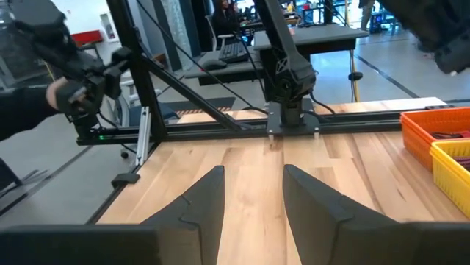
> What's the forward offset of the yellow basket near x=451, y=174 from the fingertips along the tool axis (millimeters)? Return JSON.
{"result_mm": 198}
> How far to the side of the end effector does the yellow basket near x=451, y=174 lie (millimeters)? Return JSON. Positive means right.
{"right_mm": 299}
